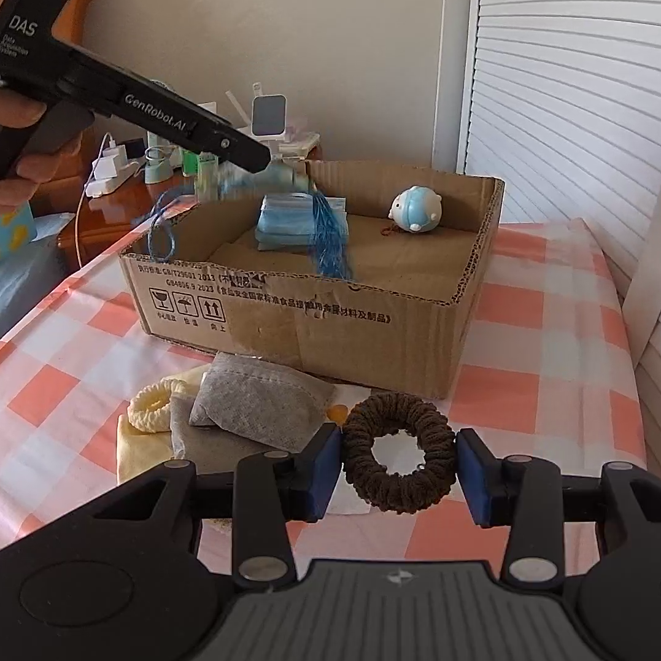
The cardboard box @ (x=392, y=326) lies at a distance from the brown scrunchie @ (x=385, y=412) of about 4.7 inches.
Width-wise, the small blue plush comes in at 1.9 inches.
